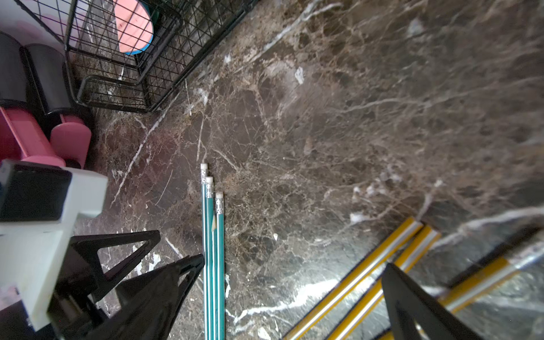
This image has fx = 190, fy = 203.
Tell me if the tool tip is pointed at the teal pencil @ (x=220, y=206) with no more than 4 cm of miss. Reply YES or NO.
NO

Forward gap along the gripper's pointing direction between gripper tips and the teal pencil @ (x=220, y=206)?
roughly 9.4 cm

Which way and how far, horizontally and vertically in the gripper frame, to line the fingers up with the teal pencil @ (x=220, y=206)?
5.5 cm to the left, then 2.7 cm down

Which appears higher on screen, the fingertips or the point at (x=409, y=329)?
the fingertips

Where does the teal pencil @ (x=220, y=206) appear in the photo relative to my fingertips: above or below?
above

